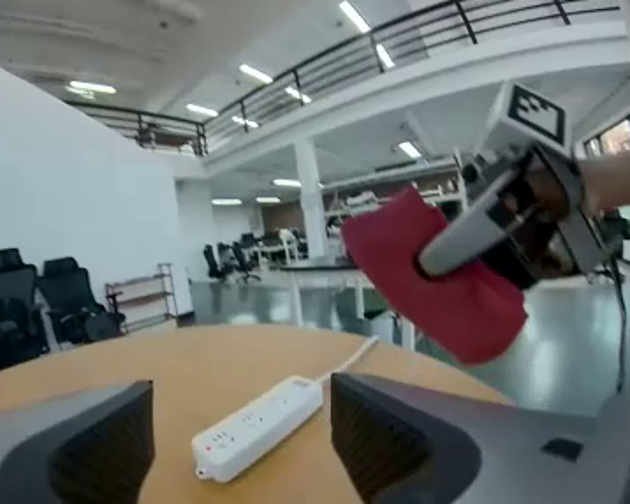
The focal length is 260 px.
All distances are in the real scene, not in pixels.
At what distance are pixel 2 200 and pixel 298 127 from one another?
4300 millimetres

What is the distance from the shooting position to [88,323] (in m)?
1.531

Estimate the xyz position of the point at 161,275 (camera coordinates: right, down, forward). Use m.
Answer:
(-1.910, 0.309, 2.947)

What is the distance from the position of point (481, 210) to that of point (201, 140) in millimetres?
6574

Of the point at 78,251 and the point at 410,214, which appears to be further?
the point at 78,251

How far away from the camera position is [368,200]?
4.114 m

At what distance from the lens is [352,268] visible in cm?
155.7

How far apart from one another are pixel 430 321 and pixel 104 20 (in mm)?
7589

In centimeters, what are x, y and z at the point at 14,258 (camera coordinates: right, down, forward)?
(-231.0, 5.5, 125.6)

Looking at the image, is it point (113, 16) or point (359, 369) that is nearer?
point (359, 369)

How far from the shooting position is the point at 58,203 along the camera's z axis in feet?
6.337

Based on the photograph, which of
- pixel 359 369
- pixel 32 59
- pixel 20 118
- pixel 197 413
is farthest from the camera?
pixel 32 59

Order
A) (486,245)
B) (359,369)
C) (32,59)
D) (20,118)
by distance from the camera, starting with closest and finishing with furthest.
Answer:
(486,245)
(359,369)
(20,118)
(32,59)

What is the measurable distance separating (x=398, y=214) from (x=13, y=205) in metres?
3.159

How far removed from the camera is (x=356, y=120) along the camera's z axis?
385.9 cm

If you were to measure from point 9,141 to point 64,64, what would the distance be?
4975 mm

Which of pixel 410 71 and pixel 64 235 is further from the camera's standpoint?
pixel 410 71

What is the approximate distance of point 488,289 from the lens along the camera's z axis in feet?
0.613

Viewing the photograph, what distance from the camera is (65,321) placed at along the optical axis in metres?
1.577

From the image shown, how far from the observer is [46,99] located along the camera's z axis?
175.2 centimetres

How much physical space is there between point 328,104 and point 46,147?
3838 mm

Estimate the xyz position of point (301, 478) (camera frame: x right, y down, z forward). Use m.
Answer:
(-0.001, 0.228, 0.225)

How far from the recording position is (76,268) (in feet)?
6.590
